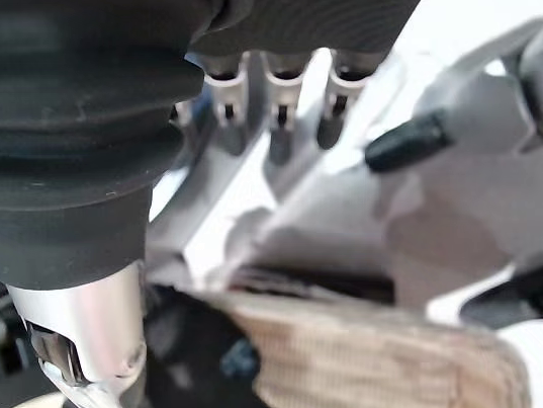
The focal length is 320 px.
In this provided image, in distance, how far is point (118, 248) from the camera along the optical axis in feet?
0.240

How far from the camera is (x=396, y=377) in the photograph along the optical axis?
27.4cm

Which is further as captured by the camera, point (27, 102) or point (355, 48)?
point (355, 48)

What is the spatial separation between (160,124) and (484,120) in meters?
0.469

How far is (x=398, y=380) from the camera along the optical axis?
0.273 m

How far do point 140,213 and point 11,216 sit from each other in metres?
0.025

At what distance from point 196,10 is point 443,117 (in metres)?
0.469

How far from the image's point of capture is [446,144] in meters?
0.463

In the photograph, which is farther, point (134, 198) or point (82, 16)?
point (134, 198)

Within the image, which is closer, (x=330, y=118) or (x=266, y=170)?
(x=330, y=118)

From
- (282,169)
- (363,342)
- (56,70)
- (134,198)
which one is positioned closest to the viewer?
(56,70)

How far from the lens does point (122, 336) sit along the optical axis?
0.297ft

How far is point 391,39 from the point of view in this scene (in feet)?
0.322

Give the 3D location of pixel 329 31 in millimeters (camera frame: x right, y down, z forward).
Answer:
(15, -45, 91)

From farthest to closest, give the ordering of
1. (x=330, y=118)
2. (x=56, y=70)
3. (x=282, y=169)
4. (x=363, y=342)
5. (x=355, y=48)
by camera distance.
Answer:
(x=282, y=169)
(x=363, y=342)
(x=330, y=118)
(x=355, y=48)
(x=56, y=70)

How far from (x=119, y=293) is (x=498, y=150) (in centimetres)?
47.9

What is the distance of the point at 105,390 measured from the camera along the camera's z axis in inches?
3.69

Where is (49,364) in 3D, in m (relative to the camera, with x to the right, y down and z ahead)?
(-0.066, 0.048, 0.085)

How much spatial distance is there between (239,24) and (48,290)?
81 millimetres

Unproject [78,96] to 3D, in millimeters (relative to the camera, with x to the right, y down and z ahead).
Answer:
(-27, -15, 44)

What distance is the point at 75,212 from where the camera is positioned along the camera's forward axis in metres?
0.060

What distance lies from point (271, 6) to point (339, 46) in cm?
2.6

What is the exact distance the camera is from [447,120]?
455mm
